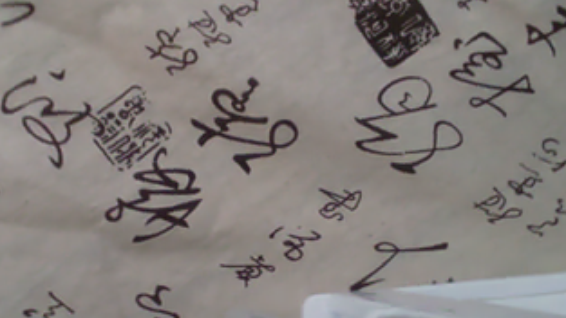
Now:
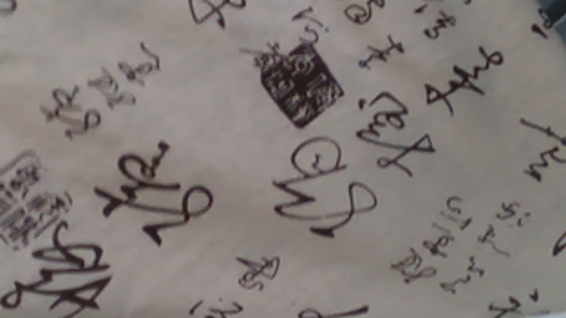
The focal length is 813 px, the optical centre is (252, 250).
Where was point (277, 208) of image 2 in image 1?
[358, 143]
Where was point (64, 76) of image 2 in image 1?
[168, 18]
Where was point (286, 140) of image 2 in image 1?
[376, 78]
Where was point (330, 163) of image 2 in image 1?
[418, 101]
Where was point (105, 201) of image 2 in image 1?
[201, 131]
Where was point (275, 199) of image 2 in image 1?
[357, 135]
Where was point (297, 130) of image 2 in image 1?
[388, 69]
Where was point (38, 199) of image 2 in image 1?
[142, 127]
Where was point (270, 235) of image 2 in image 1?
[352, 169]
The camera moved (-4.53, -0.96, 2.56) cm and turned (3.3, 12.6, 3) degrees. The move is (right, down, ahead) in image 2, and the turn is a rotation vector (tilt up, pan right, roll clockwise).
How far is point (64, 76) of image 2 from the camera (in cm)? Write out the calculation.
Same point in image 1: (168, 18)
Lens distortion: small
Without the rotation = (168, 18) rotated by (-3.3, -12.6, -3) degrees = (-29, 67)
Parallax in x = -29 − 64 = -93 px
Pixels from centre = -29 − 252 = -281 px
Depth = (focal length × move right − pixels from centre × move ahead) ÷ parallax = (813 × (-4.53) − (-281) × 2.56) ÷ (-93) = (-3682.89 − (-719.36)) ÷ (-93) = -2963.53 ÷ (-93) = 31.9 cm
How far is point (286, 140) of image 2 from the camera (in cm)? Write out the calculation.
Same point in image 1: (376, 78)
Lens distortion: small
Without the rotation = (376, 78) rotated by (-3.3, -12.6, -3) degrees = (188, 126)
Parallax in x = 188 − 286 = -98 px
Pixels from centre = 188 − 252 = -64 px
Depth = (focal length × move right − pixels from centre × move ahead) ÷ parallax = (813 × (-4.53) − (-64) × 2.56) ÷ (-98) = (-3682.89 − (-163.84)) ÷ (-98) = -3519.05 ÷ (-98) = 35.9 cm
